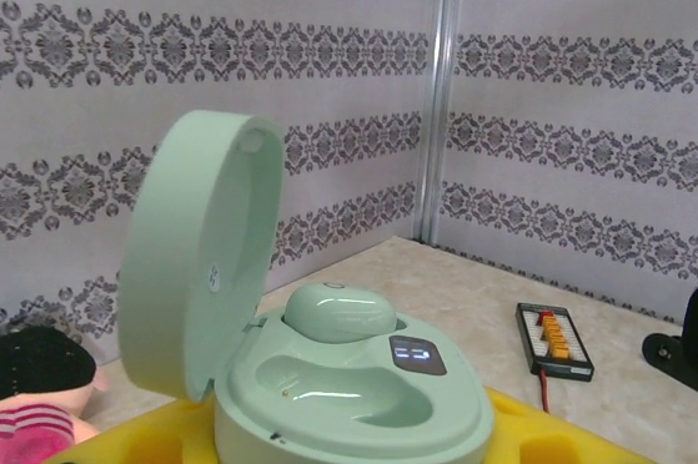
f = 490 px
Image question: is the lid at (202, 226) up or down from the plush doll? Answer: up
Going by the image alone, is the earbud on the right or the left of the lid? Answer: right
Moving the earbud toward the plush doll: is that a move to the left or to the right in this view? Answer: left
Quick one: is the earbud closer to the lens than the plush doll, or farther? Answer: closer
